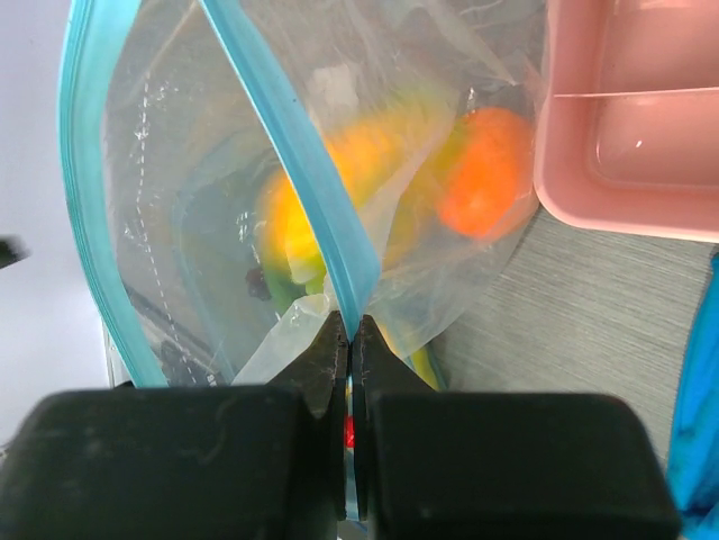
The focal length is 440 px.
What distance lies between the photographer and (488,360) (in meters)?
0.372

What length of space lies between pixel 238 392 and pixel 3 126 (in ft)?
2.532

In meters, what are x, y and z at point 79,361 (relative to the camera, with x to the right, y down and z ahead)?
(-0.545, 0.178, 0.842)

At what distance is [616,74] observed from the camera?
0.264 meters

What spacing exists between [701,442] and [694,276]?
0.348 ft

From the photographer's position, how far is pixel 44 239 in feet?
2.310

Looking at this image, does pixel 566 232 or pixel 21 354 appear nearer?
pixel 566 232

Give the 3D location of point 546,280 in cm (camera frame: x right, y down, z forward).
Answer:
(13.7, 0.8, 32.4)

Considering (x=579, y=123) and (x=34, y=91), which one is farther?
(x=34, y=91)

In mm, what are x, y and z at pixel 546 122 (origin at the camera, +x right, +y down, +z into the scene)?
(92, -73, 217)

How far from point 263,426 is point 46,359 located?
95.3cm

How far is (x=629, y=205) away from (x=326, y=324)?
197 mm

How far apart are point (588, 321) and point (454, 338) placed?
11.1 cm

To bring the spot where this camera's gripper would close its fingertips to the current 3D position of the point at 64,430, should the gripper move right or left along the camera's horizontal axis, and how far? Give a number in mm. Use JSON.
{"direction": "left", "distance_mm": 20}

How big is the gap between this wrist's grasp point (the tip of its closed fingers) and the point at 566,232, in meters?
0.220

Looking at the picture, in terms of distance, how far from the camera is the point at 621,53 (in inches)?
10.20

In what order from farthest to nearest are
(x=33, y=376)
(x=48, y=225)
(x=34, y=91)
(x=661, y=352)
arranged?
(x=33, y=376), (x=48, y=225), (x=34, y=91), (x=661, y=352)

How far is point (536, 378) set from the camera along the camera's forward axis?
35.0 cm

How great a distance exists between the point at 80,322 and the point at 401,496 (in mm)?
946

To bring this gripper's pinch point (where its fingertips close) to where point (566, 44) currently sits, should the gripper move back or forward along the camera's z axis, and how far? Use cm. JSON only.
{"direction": "forward", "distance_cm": 7.0}

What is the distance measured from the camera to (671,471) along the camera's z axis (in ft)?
0.975

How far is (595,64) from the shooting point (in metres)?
0.265

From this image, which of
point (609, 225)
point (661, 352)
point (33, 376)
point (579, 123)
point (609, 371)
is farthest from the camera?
point (33, 376)

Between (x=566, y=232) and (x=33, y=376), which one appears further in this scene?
(x=33, y=376)

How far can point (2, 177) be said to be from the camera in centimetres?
62.4

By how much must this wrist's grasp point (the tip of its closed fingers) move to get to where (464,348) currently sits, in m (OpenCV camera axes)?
(0.093, 0.050, 0.233)

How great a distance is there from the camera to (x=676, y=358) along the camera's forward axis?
0.287m
